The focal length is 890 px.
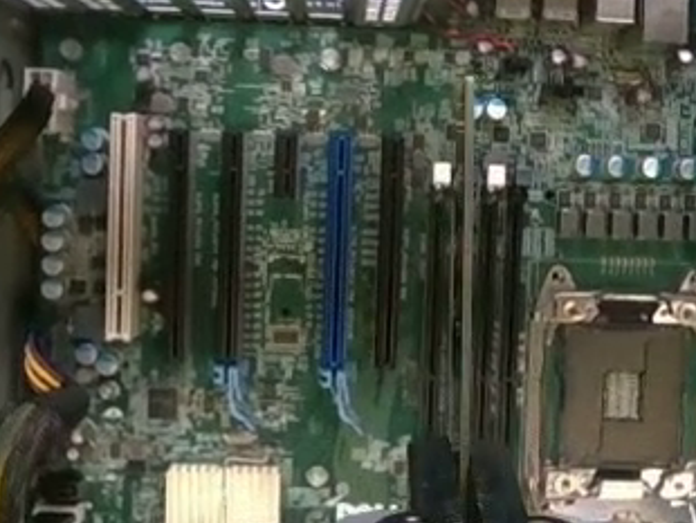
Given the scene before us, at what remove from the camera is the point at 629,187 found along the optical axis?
13.68 inches

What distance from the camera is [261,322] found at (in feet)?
1.155

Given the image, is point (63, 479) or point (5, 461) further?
point (63, 479)

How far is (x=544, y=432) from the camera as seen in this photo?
0.355 meters

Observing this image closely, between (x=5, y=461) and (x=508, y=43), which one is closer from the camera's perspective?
(x=5, y=461)

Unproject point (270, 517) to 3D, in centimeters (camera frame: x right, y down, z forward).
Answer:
(-3.0, 10.1, 35.7)

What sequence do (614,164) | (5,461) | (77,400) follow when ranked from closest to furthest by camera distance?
(5,461) → (77,400) → (614,164)

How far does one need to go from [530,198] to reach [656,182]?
5.1 cm

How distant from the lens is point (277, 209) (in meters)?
0.349

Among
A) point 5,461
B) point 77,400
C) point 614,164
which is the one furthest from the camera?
point 614,164

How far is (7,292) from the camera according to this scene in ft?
1.120

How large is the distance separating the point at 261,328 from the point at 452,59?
0.130 metres

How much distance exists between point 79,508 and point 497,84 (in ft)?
0.774

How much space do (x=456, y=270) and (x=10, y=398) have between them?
182mm

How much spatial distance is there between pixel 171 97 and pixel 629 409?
0.220 metres

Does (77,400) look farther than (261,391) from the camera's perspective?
No

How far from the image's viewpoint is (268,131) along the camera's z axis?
1.137ft

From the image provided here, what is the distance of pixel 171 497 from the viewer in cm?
35.6

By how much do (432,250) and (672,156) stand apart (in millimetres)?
103

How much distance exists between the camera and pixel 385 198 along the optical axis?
1.139 feet

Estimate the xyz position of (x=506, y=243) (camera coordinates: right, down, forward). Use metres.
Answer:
(0.062, -0.007, 0.347)

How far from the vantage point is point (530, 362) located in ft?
1.155

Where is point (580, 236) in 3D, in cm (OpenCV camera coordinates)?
(9.3, -1.0, 34.9)
